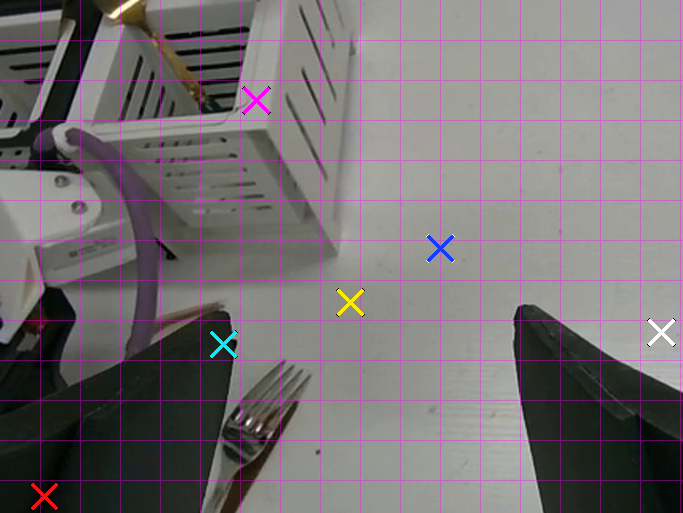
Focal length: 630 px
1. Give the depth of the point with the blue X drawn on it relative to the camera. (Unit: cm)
37.7 centimetres
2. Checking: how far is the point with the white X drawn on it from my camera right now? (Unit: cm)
32.4 centimetres
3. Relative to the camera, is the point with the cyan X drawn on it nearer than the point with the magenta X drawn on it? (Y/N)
Y
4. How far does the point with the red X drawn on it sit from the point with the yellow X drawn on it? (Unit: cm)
30.4 centimetres
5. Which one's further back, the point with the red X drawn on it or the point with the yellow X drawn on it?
The point with the yellow X drawn on it
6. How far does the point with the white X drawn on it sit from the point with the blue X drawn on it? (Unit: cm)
13.2 centimetres
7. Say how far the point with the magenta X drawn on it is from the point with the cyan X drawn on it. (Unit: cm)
17.1 centimetres
